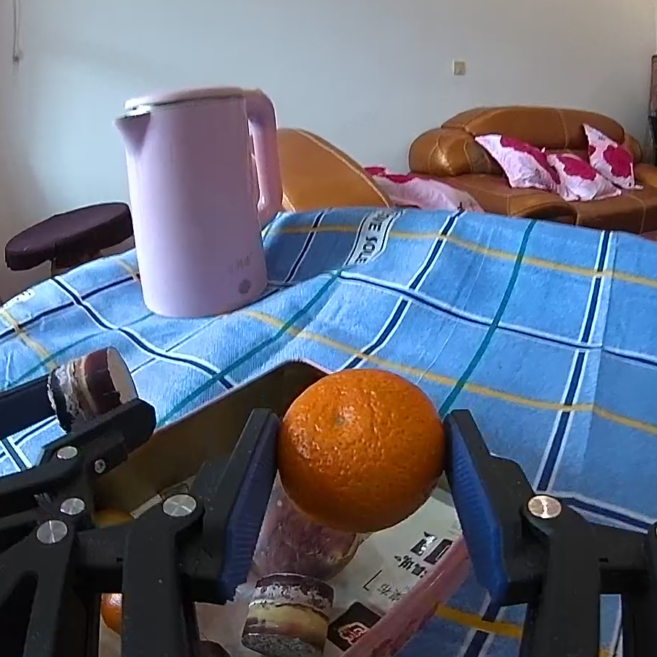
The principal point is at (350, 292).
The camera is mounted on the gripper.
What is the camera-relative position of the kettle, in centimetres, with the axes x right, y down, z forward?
[-14.1, -13.9, 35.6]

